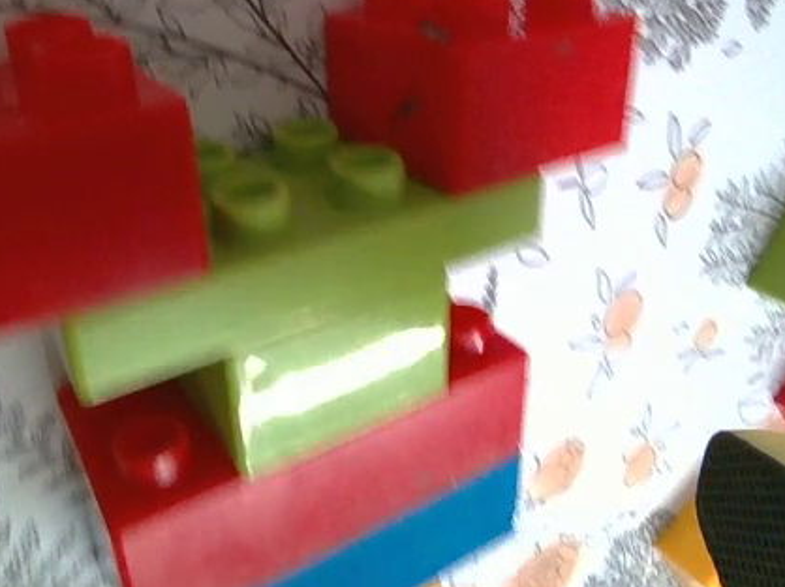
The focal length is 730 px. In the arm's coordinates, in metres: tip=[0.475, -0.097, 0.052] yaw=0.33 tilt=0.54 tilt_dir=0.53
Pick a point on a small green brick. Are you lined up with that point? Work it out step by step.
Small green brick: at (280, 402)
Spot straight below the gripper: (334, 461)
Error right in the image ≈ -0.007 m
Error up in the image ≈ 0.012 m
Image right, in the arm's axes = (cos(yaw), sin(yaw)) = (cos(0.33), sin(0.33)) = (0.946, 0.324)
Image up, in the arm's axes = (-sin(yaw), cos(yaw)) = (-0.324, 0.946)
Move = error right * image right + error up * image up = -0.007 * (0.946, 0.324) + 0.012 * (-0.324, 0.946) = (-0.011, 0.009) m
Target = tip + move = (0.475, -0.097) + (-0.011, 0.009) = (0.464, -0.088) m
Distance to move = sqrt((-0.011)^2 + 0.009^2) = 0.014 m
Lined up (within 0.02 m)? 0.014 < 0.02, so yes
